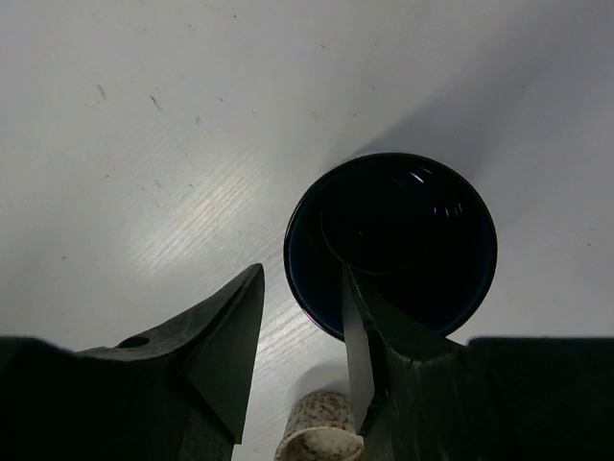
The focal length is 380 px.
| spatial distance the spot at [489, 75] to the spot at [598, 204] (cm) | 10.3 |
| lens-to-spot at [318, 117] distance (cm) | 23.1 |
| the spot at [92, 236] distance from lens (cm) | 26.4 |
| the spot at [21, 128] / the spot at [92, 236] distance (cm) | 8.5 |
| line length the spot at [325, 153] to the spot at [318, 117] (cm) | 2.2 |
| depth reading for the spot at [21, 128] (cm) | 25.0 |
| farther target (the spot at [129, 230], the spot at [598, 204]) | spot at [129, 230] |
